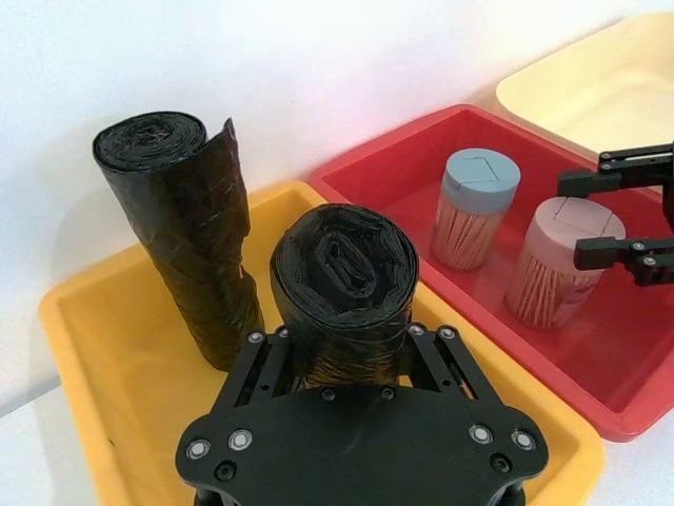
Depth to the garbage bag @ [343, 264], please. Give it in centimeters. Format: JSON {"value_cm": 13.2}
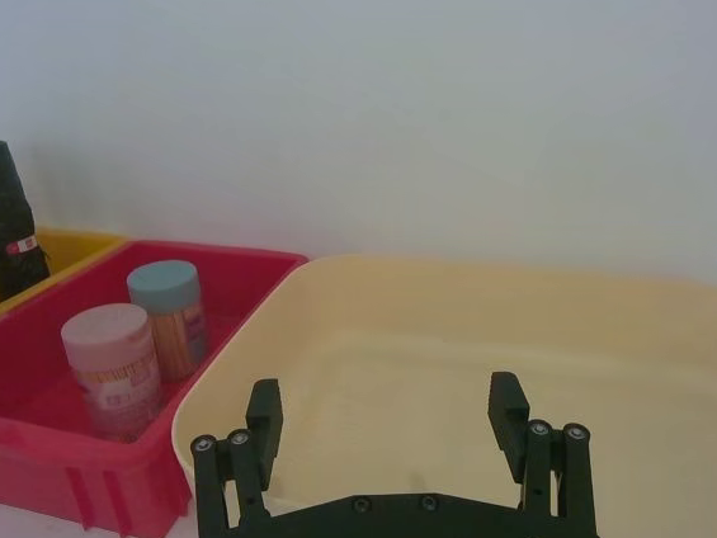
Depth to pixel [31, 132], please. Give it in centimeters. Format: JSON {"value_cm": 45.6}
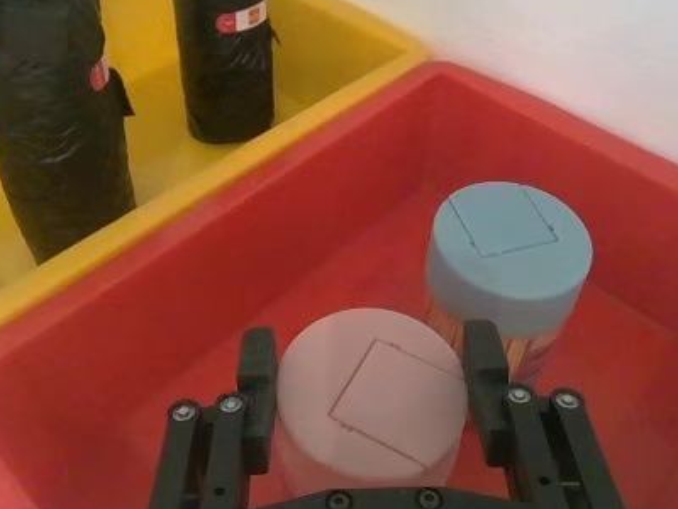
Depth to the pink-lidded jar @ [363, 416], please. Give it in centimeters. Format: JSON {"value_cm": 15.5}
